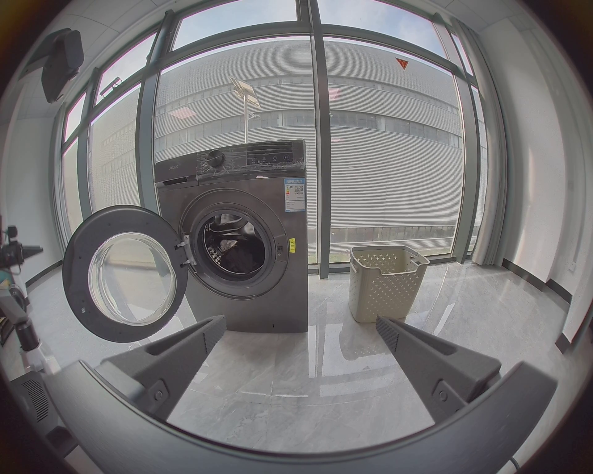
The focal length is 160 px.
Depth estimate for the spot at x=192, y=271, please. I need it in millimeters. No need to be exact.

607 mm

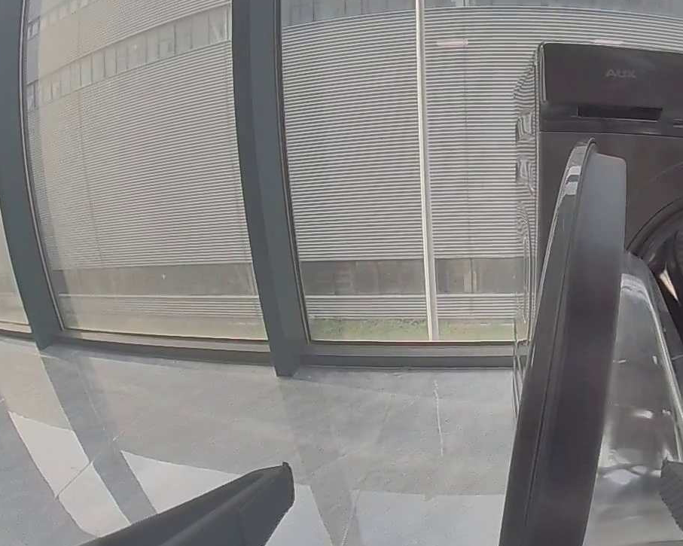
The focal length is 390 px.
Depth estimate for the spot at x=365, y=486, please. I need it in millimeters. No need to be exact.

824 mm

